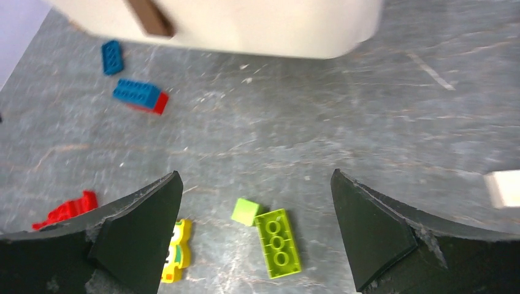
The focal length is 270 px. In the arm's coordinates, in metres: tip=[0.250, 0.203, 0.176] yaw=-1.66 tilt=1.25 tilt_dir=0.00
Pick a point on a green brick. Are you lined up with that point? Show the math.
Green brick: at (271, 222)
Spot straight below the gripper: (298, 210)
Offset right in the picture ≈ -0.026 m
Offset up in the picture ≈ -0.012 m
Picture right, in the arm's axes = (cos(yaw), sin(yaw)) = (cos(-1.66), sin(-1.66)) = (-0.089, -0.996)
Picture up, in the arm's axes = (-sin(yaw), cos(yaw)) = (0.996, -0.089)
Move = offset right * picture right + offset up * picture up = -0.026 * (-0.089, -0.996) + (-0.012) * (0.996, -0.089) = (-0.010, 0.027) m
New position = tip + move = (0.250, 0.203) + (-0.010, 0.027) = (0.240, 0.230) m
Distance to move = sqrt((-0.010)^2 + 0.027^2) = 0.029 m
Lined up (within 0.02 m)? 0.029 >= 0.02, so no
